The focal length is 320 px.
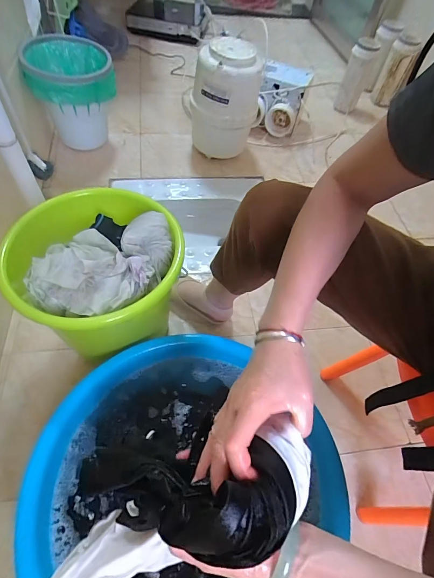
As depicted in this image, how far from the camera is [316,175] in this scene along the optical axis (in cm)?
123.7

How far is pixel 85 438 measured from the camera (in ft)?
1.860

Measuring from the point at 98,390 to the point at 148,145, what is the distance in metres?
0.981

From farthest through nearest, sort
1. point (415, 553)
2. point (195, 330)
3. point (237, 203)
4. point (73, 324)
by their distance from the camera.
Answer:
point (237, 203), point (195, 330), point (415, 553), point (73, 324)

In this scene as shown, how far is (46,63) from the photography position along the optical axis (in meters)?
1.005

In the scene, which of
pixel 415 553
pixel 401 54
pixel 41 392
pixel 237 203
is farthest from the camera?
pixel 401 54

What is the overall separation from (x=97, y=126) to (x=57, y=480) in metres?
1.065

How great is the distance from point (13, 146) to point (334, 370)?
2.976 feet

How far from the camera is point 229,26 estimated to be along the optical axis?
6.615 feet

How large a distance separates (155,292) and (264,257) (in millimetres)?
192

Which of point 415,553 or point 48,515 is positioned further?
point 415,553

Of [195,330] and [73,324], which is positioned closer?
[73,324]

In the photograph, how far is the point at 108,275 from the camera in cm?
54.9

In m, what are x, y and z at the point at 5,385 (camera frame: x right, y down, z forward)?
(-0.481, 0.219, 0.731)

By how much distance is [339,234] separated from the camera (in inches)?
14.93

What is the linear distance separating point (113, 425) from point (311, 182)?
3.534 feet

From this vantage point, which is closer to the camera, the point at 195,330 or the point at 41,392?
the point at 41,392

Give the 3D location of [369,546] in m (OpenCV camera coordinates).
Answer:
(0.288, 0.486, 0.608)

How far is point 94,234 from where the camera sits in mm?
586

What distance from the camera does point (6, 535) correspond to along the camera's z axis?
591mm

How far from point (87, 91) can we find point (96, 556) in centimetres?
110.2

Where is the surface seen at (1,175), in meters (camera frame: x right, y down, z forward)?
(-0.511, -0.269, 0.765)

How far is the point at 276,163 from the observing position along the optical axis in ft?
4.031
